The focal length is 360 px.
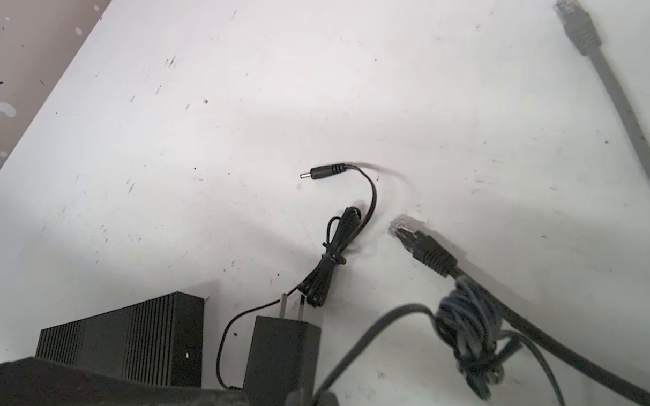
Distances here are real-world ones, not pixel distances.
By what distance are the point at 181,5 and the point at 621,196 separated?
0.49m

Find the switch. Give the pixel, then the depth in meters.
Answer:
(123, 339), 0.246 meters

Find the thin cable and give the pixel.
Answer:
(361, 339)

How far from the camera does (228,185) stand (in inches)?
12.00

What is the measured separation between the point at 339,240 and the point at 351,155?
6.9 centimetres

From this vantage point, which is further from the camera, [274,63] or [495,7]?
[274,63]

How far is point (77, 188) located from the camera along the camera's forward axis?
39.1 cm

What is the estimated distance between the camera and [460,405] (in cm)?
18.3

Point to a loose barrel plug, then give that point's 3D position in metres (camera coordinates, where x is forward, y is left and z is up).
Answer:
(322, 172), at (0.266, 0.002, 0.021)

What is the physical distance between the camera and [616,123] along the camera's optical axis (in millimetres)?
209

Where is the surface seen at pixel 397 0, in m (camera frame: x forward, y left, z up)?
(0.314, -0.062, 0.164)

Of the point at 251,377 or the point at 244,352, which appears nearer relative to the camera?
the point at 251,377

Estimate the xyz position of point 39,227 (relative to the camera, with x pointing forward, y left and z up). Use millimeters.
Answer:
(390, 318, -25)

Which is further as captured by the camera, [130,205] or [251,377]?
[130,205]

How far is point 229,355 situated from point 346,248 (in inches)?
4.11

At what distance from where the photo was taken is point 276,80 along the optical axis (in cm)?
33.5

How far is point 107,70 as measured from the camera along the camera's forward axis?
0.47 meters

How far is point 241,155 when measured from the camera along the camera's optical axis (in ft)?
1.02

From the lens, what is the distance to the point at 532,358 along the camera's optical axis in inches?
7.08

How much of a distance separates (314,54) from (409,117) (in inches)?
4.66
